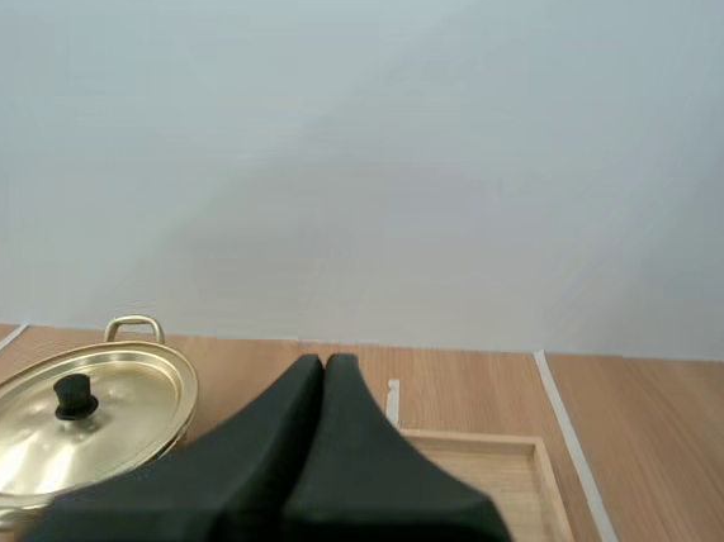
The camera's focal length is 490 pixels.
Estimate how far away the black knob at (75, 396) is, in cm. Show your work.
Physical span ≈ 3.3 cm
Edges: (74, 374), (77, 419)
Span in pixels = √((77 - 74)² + (419 - 374)²) = 45 px
Depth = focal length × physical span / span in pixels = 490 × 3.3 / 45 = 35.9 cm
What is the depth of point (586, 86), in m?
0.440
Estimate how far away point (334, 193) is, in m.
0.496
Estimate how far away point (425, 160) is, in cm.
47.5
